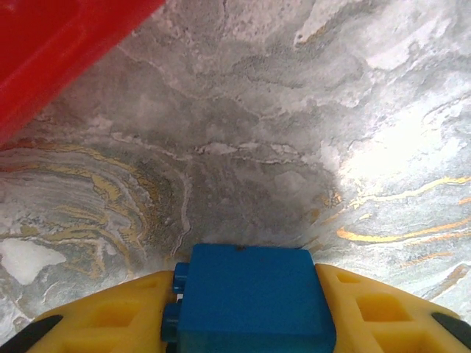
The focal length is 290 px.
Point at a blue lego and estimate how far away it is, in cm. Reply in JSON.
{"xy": [250, 298], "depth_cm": 7.5}
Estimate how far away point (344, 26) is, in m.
0.070
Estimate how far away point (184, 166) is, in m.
0.085
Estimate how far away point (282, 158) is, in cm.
8.4
